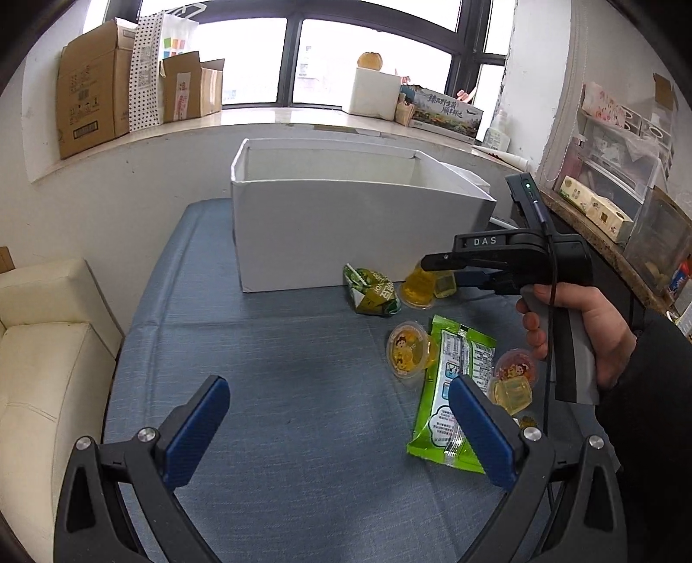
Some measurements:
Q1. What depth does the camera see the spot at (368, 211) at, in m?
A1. It's about 0.232 m away.

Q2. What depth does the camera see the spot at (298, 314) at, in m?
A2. It's about 0.251 m away.

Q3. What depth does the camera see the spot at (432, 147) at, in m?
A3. It's about 0.505 m away.

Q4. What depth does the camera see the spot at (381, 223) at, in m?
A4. It's about 0.244 m away.

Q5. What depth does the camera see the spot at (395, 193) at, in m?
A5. It's about 0.224 m away.

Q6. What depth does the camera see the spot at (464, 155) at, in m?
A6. It's about 0.529 m away.

